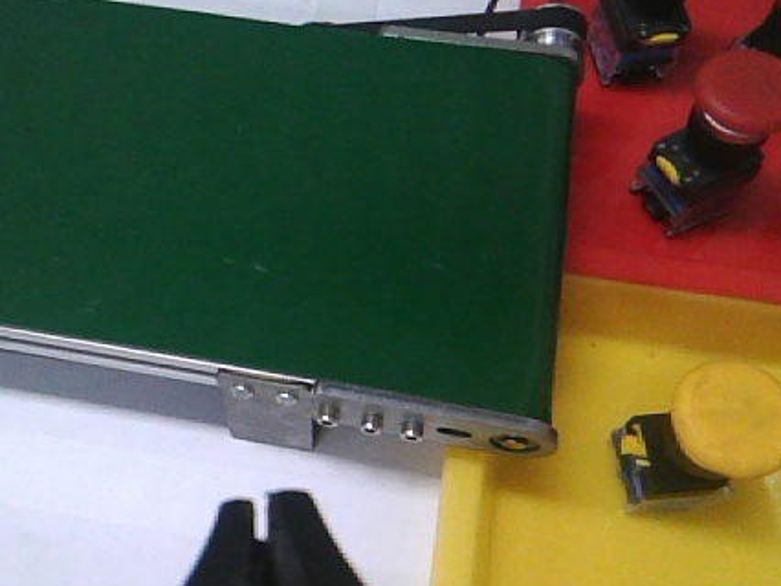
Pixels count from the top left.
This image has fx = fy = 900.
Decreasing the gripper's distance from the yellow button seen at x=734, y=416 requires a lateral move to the right.
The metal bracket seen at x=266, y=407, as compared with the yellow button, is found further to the left in the image.
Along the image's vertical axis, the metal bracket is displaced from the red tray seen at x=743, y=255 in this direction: down.
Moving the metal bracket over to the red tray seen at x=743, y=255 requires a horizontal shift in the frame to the right.
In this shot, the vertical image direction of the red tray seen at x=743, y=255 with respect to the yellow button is up.
